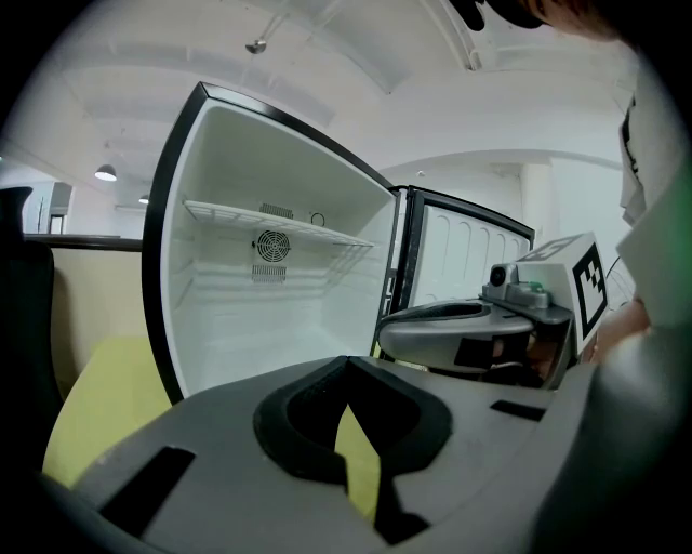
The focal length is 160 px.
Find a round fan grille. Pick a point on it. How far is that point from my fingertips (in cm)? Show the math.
Where the fingertips would meet: pixel (358, 350), depth ~ 11.0 cm
Round fan grille: pixel (270, 246), depth ~ 35.8 cm
Ahead = object depth - fingertip depth = 35.8 - 11.0 = 24.8 cm
Right of the fingertips ~ -18.8 cm
Down from the fingertips ~ -12.3 cm
Distance = sqrt(ahead**2 + right**2 + down**2) = sqrt(24.8**2 + (-18.8)**2 + (-12.3)**2) = 33.5 cm
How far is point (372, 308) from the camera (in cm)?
36.9
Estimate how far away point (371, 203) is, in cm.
35.9
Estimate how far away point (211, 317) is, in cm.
28.9
